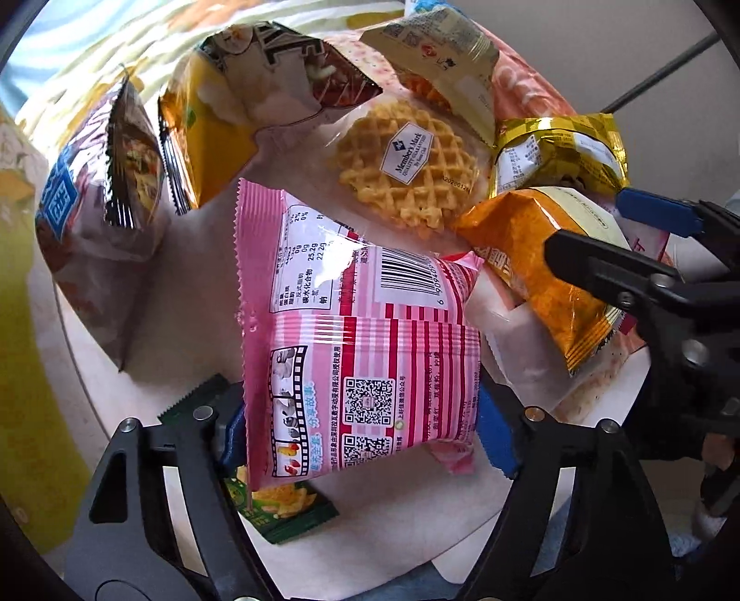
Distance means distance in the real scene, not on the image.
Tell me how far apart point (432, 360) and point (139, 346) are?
0.13 m

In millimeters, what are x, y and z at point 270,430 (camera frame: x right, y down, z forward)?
(-29, 42, 71)

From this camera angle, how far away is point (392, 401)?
0.251 feet

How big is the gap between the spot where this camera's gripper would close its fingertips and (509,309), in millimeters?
83

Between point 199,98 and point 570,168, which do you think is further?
point 570,168

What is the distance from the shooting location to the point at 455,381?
8.5 cm

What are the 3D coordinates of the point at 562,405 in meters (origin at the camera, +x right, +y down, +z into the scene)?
(0.121, 0.075, 0.135)

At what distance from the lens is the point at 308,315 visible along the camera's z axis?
80 mm

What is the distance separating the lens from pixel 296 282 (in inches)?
3.30

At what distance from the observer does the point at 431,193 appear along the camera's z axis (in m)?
0.15

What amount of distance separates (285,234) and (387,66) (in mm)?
202

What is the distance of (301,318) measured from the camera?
80mm

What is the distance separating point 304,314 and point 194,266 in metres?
0.08

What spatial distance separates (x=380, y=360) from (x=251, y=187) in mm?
69

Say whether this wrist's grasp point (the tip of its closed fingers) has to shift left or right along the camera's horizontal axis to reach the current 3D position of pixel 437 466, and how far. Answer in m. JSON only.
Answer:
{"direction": "right", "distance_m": 0.033}

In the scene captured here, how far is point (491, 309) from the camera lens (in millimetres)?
145

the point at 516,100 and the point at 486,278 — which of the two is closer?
the point at 486,278

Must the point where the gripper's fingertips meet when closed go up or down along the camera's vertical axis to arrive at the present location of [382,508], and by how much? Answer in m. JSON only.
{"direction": "down", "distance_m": 0.071}

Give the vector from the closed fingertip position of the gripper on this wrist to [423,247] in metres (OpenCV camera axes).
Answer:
(0.030, -0.056, 0.023)

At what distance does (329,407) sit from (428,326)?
38mm

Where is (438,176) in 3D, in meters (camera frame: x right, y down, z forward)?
(0.040, -0.063, 0.153)

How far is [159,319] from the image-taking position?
10.9 centimetres

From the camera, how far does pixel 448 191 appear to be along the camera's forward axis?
0.15m

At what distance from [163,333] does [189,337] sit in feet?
0.05

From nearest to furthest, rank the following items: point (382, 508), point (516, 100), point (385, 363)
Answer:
point (385, 363), point (382, 508), point (516, 100)

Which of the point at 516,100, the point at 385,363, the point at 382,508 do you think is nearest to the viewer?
the point at 385,363

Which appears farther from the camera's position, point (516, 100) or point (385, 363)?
point (516, 100)
